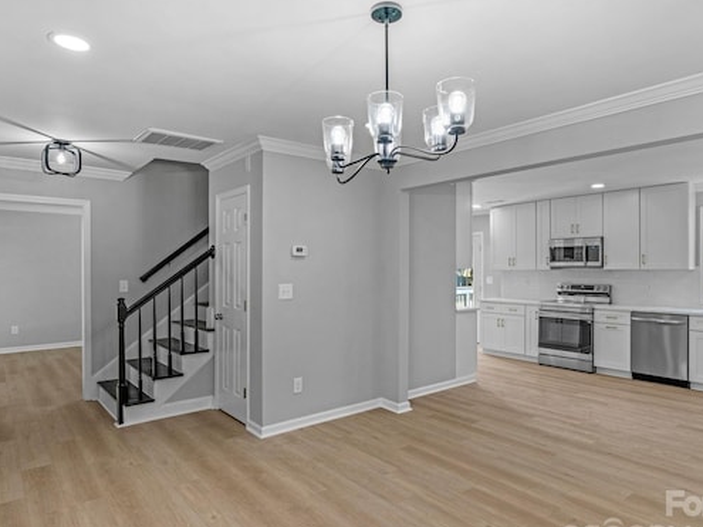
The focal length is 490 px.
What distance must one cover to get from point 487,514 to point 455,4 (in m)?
2.63

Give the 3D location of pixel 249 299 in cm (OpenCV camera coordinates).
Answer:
(-89, 31, 430)

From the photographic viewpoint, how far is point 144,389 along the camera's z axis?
189 inches

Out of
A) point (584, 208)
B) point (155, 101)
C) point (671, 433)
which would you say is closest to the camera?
point (155, 101)

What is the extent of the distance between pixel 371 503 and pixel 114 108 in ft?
9.93

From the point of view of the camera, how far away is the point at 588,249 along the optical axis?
6699mm

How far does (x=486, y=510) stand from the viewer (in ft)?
9.33

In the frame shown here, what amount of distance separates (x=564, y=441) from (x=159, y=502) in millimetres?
3026

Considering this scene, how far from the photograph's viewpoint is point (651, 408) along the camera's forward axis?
4811 millimetres

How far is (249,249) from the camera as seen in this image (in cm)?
428

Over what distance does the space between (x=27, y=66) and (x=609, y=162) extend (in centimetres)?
480

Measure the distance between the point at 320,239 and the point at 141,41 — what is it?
2.39 meters

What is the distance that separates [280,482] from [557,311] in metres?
4.90

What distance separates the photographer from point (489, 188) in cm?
637

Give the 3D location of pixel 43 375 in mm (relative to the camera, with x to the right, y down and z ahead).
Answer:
(-3982, 1454, 6427)

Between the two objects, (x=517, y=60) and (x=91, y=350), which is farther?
(x=91, y=350)

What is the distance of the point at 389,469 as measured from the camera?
343 cm

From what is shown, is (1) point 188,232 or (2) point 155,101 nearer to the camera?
(2) point 155,101

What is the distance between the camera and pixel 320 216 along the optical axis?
4.49 metres

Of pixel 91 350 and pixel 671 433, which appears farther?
pixel 91 350

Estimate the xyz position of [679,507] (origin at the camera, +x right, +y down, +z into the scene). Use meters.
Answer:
(1.93, 1.44, 2.86)

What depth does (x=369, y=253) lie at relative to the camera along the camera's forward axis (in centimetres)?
484

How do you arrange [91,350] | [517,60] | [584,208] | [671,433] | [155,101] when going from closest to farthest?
1. [517,60]
2. [155,101]
3. [671,433]
4. [91,350]
5. [584,208]
